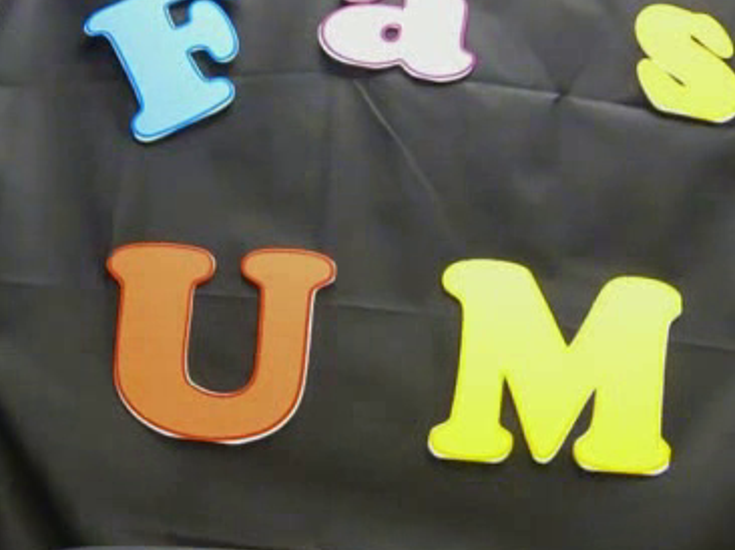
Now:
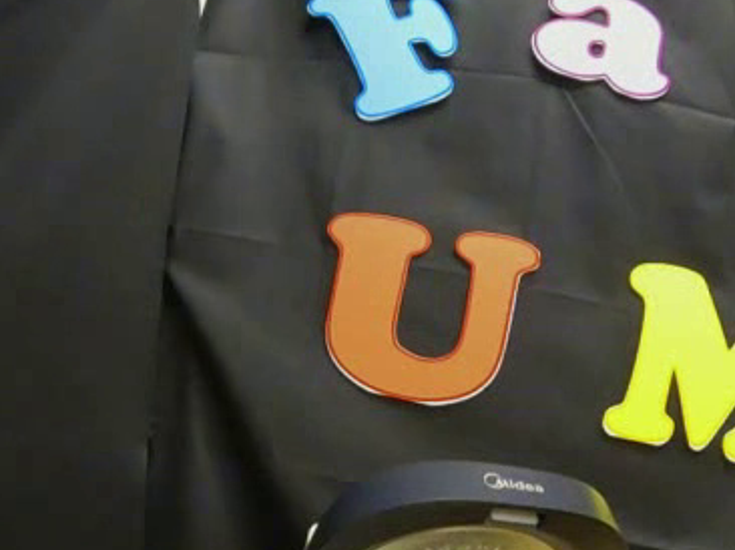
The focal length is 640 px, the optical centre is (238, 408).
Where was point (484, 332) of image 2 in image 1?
[282, 358]
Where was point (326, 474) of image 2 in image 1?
[137, 528]
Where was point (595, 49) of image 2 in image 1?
[389, 33]
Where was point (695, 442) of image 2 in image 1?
[541, 453]
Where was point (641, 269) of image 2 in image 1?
[455, 269]
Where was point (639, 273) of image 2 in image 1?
[453, 274]
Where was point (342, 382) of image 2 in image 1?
[137, 427]
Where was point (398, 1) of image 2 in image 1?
[177, 8]
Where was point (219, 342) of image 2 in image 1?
[8, 394]
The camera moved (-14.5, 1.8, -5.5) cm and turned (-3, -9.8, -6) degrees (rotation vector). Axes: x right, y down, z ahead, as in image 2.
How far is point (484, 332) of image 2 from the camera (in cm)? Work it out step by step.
Same point in image 1: (282, 358)
Lens distortion: too large to triangulate
Depth by eye ≈ 87.1 cm
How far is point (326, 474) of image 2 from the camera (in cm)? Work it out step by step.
Same point in image 1: (137, 528)
Lens distortion: too large to triangulate
Depth by eye ≈ 96.2 cm
